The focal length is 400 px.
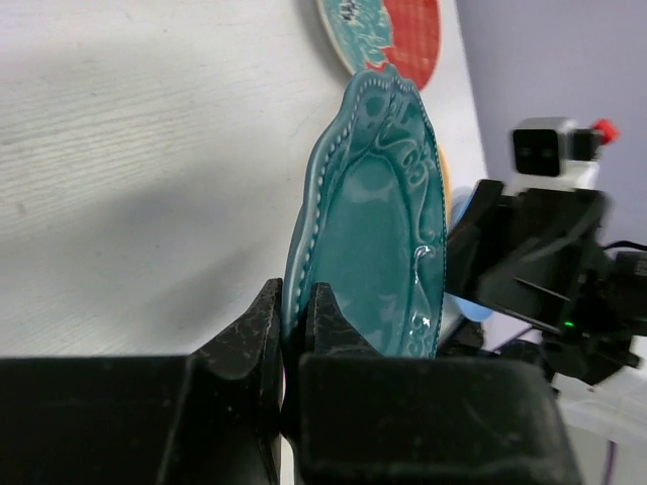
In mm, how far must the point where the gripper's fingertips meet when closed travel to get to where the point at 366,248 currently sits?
59

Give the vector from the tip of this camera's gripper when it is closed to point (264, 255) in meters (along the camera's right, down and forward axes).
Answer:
(-0.043, -0.008, 0.227)

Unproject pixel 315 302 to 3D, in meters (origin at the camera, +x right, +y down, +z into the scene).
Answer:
(0.000, 0.016, 0.116)

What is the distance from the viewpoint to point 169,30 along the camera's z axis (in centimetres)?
30.9

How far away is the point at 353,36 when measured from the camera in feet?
1.406

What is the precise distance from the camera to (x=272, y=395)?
83 mm

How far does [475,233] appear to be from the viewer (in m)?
0.297

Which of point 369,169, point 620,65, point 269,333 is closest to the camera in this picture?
point 269,333

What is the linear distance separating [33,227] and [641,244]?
76.6 cm

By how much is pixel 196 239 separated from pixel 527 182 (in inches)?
10.93

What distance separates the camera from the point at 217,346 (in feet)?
0.282

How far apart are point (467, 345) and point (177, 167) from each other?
49.8cm

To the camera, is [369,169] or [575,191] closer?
[369,169]

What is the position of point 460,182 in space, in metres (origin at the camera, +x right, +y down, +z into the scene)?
(0.223, -0.098, 0.610)

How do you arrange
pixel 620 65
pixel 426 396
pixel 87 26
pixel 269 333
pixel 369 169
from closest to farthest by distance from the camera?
pixel 426 396 → pixel 269 333 → pixel 369 169 → pixel 87 26 → pixel 620 65

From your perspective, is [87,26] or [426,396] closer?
[426,396]

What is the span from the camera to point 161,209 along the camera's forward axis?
0.311 meters

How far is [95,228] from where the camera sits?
0.922ft

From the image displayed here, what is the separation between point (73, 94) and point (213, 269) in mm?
164

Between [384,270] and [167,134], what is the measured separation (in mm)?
208

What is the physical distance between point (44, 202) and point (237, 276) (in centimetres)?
15.7

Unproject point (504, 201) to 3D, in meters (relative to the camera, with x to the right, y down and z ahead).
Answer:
(0.150, -0.035, 0.312)

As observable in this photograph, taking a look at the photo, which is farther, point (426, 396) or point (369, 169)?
point (369, 169)

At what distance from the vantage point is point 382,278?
0.214 m

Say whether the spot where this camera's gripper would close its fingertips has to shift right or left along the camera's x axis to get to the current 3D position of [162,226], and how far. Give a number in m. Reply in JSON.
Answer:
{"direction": "left", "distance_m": 0.116}

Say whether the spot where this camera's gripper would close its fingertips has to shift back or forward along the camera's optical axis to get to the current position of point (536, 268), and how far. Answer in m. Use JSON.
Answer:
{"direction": "forward", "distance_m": 0.113}

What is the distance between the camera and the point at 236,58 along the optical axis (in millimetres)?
348
